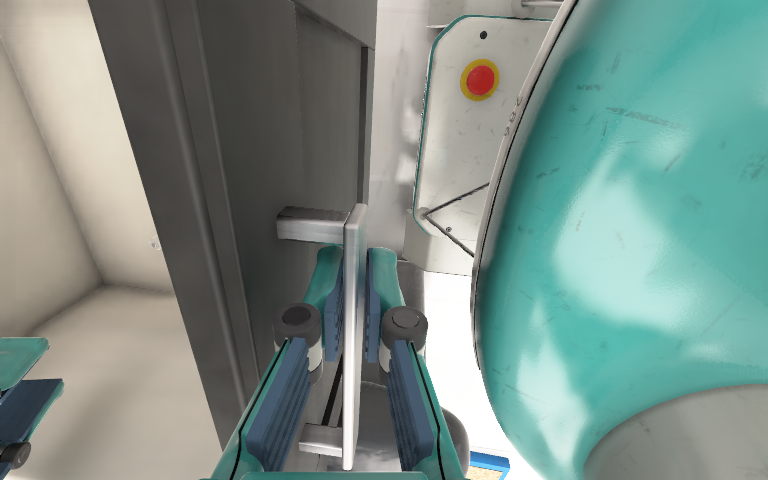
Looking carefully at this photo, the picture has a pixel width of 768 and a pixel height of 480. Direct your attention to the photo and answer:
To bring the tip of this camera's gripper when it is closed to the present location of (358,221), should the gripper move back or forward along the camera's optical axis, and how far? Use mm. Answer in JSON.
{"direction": "back", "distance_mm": 27}

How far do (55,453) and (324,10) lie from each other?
0.378m

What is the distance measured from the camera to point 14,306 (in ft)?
1.117

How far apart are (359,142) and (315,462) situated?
26.2 centimetres

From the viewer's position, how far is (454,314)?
0.840 m

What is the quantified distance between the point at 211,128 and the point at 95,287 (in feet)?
1.674

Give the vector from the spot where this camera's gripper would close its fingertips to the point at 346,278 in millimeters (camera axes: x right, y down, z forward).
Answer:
(-2, -6, -20)

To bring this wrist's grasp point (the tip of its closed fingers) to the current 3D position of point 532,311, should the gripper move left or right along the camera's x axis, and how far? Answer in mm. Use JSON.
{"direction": "right", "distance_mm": 95}

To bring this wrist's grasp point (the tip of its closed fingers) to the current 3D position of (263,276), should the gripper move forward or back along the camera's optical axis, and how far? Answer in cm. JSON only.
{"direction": "back", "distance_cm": 2.8}

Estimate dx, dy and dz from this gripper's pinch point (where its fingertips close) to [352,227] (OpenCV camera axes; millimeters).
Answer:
(2, -25, -29)

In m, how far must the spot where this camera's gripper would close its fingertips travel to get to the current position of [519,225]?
0.091

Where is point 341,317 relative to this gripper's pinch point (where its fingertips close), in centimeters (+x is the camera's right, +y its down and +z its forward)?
(-0.4, 1.0, -1.3)

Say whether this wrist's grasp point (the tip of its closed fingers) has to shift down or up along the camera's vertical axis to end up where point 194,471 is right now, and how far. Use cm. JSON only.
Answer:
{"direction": "down", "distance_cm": 16.1}

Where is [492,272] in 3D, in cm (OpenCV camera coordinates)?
(6.4, 1.9, 18.7)

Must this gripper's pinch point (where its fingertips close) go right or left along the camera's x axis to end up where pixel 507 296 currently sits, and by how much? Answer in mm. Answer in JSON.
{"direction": "right", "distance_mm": 83}

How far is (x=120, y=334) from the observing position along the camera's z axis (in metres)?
0.363

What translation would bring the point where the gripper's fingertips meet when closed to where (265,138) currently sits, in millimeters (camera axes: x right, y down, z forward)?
(-25, -52, -37)

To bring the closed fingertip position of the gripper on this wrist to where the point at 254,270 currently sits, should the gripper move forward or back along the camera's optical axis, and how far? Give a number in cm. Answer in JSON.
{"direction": "back", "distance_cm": 3.5}

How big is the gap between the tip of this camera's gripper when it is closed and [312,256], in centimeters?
5.9

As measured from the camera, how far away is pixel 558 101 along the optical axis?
0.139m
